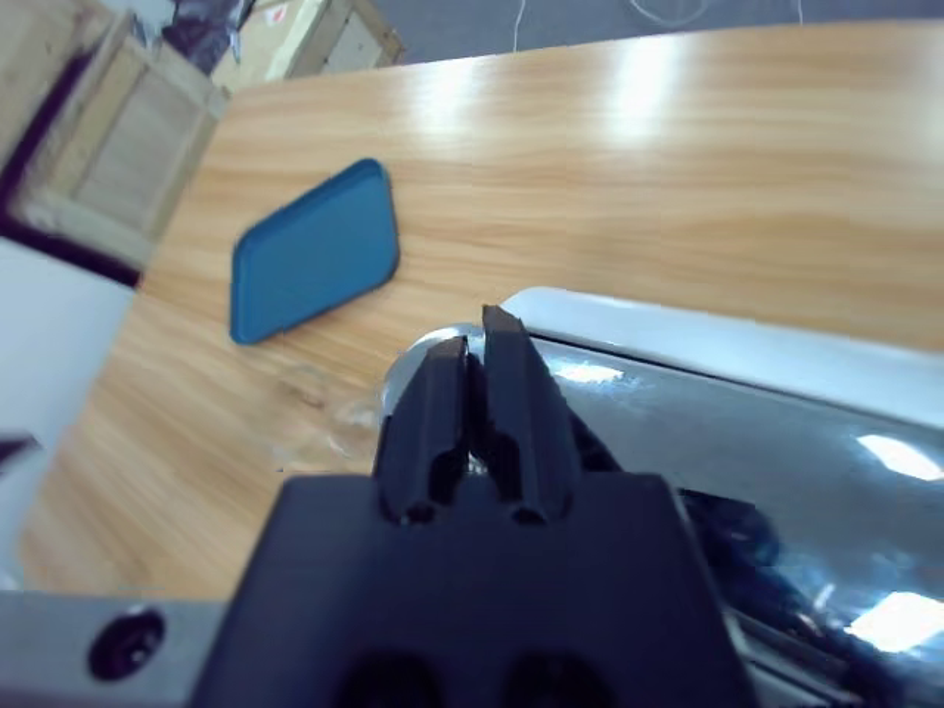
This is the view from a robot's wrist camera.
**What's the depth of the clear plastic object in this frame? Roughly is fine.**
43 centimeters

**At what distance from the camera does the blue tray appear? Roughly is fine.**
48 centimeters

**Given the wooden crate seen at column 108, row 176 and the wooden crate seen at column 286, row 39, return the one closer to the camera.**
the wooden crate seen at column 108, row 176

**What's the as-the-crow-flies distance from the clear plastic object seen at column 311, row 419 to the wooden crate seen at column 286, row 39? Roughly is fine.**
118 centimeters

